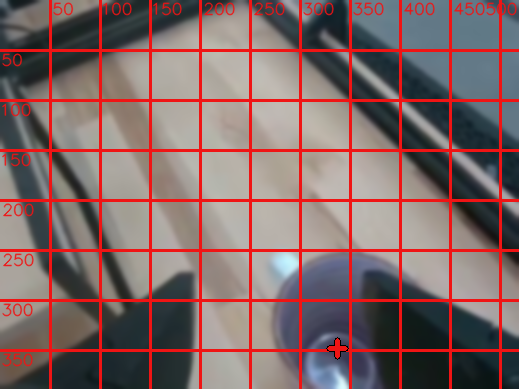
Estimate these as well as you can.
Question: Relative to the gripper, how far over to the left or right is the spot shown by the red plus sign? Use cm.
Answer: Right: 6.5 centimetres.

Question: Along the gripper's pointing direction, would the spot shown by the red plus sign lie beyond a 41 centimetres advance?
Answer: Nope.

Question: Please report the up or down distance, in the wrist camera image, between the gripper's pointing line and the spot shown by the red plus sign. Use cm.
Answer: Down: 15.8 centimetres.

